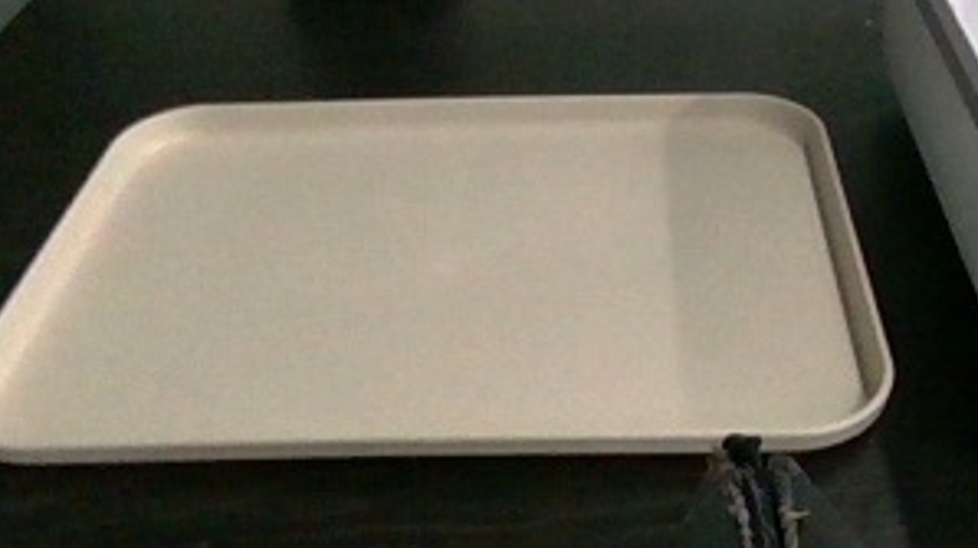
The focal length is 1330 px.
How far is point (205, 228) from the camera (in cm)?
52.1
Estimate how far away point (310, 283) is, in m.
0.487
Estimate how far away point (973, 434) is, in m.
0.411
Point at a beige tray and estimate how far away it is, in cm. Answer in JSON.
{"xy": [487, 274], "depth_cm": 49.0}
